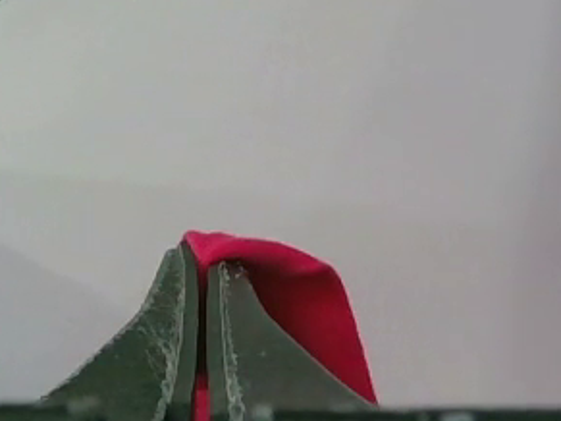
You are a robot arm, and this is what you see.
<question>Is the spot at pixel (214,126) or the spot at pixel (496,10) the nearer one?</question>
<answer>Pretty sure it's the spot at pixel (496,10).</answer>
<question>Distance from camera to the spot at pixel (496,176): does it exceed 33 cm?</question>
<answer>yes</answer>
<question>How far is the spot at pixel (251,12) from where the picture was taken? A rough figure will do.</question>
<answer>Somewhere near 83 cm.</answer>
